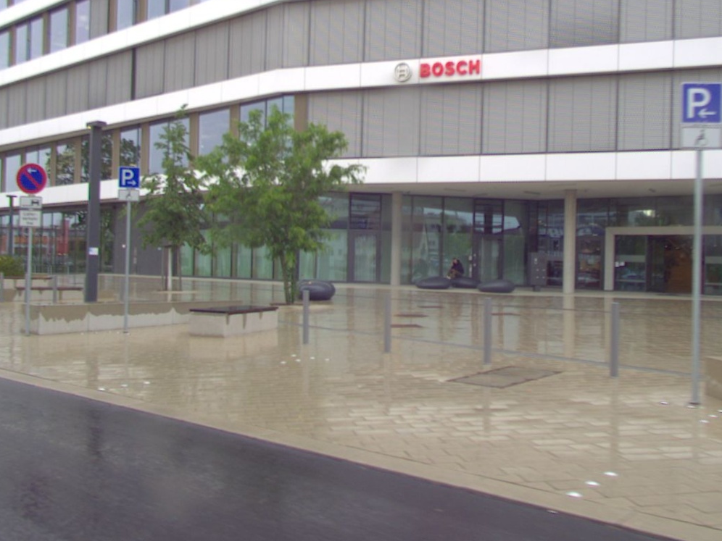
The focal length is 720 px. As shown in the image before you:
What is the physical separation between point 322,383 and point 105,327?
847 cm

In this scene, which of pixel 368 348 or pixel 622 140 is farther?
pixel 622 140

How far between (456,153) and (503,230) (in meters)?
7.64

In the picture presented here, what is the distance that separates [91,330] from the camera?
47.4 ft

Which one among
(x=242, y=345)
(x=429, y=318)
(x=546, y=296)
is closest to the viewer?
(x=242, y=345)

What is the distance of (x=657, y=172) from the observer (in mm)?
28197

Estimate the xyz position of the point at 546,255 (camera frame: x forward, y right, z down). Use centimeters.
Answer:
(3734, 950, -75)

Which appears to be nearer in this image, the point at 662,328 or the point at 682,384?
the point at 682,384

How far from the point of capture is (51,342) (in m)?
13.7

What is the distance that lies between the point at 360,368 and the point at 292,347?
2.53m

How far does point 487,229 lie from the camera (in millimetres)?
42473

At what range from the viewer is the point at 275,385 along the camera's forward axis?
70.6 feet

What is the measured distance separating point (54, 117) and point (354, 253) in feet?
80.5

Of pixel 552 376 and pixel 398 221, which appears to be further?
pixel 398 221

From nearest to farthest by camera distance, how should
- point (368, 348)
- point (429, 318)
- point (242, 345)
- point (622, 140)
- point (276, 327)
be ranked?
point (368, 348), point (242, 345), point (276, 327), point (429, 318), point (622, 140)

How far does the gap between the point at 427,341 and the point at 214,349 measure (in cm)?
394

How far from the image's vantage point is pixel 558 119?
29731mm

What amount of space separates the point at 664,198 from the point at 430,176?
11661mm

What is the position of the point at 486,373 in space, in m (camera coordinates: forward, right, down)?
(9.57, 1.64, 1.31)

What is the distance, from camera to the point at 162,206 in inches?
1076

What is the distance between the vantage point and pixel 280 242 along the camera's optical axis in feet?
72.4

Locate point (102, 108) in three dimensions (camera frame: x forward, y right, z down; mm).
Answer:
(43358, -15680, -9548)

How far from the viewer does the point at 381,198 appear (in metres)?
36.2
